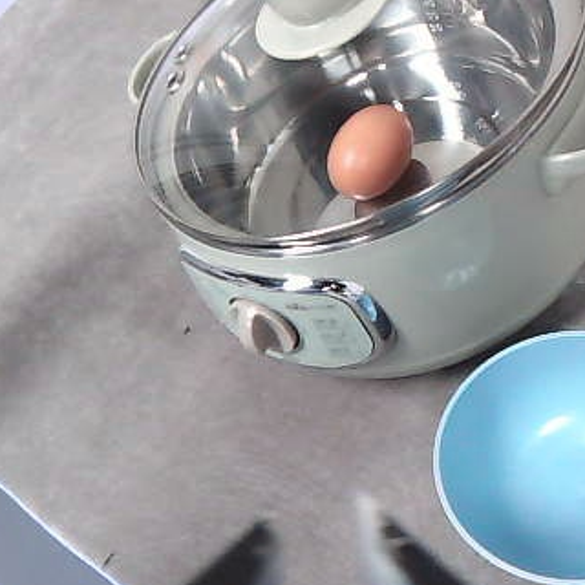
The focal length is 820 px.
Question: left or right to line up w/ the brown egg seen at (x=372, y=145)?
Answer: right

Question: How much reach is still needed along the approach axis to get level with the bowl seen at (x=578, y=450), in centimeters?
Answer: 24.8 cm

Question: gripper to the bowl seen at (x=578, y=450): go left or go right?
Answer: right

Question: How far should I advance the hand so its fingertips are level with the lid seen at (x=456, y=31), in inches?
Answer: 15.4 in

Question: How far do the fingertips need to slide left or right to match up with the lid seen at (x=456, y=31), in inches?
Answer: right: 2.9 in

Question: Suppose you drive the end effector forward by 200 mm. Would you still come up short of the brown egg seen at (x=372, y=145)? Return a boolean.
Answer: true

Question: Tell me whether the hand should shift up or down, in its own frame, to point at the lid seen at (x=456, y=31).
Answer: up

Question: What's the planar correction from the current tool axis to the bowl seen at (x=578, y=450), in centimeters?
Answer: right: 12.4 cm, down: 10.8 cm

